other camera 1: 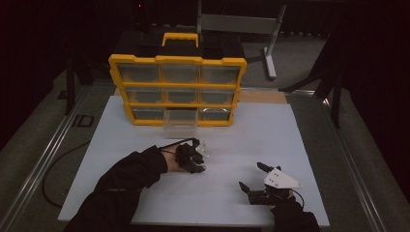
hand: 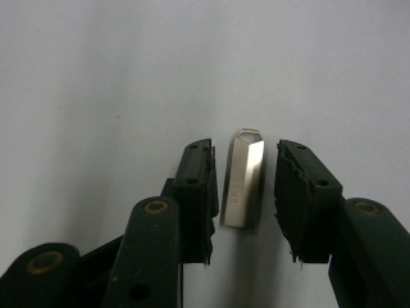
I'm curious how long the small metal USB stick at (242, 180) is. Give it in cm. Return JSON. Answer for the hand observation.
{"value_cm": 3.9}

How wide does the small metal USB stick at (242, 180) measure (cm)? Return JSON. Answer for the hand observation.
{"value_cm": 1.4}

